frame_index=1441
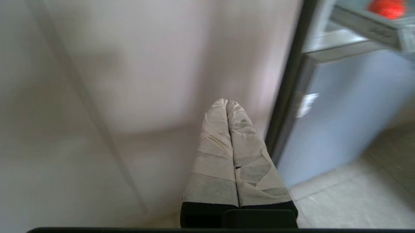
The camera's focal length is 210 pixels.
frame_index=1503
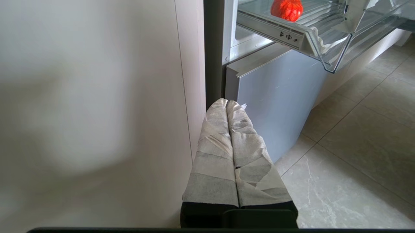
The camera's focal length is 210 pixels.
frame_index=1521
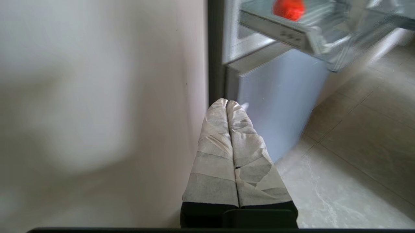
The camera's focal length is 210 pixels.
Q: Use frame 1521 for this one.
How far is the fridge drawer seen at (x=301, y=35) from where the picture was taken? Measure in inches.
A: 16.8
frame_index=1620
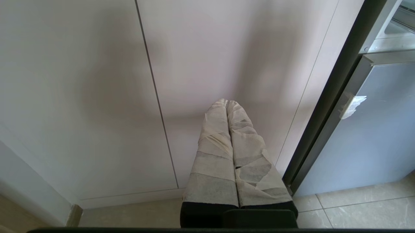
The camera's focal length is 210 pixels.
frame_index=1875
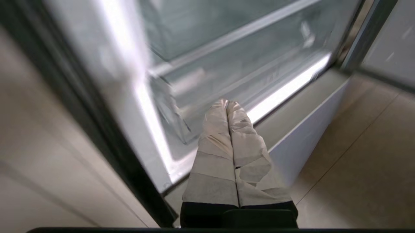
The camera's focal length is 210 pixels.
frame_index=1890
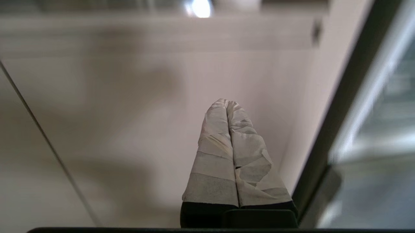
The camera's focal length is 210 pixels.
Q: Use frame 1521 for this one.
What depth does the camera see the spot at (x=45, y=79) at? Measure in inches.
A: 12.2
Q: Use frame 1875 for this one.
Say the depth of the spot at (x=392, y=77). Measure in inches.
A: 18.5
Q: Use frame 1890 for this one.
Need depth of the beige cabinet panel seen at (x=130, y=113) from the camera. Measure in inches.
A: 12.9
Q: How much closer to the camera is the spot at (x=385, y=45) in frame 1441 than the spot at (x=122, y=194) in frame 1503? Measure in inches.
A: 4.9
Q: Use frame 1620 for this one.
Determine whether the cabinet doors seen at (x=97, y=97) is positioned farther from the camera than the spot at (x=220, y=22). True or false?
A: true
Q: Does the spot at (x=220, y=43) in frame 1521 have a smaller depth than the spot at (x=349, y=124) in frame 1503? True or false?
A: true
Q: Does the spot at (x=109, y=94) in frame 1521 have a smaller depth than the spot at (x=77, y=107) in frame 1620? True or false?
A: true
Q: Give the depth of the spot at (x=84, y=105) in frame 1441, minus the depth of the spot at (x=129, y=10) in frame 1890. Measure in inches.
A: 8.4
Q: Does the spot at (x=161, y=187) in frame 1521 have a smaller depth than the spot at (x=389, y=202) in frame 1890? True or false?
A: false
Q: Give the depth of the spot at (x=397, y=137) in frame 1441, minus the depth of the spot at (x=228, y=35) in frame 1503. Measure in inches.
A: 34.3
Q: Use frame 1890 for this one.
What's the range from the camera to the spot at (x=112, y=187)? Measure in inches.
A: 16.2
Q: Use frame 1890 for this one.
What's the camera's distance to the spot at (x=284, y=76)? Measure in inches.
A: 13.5
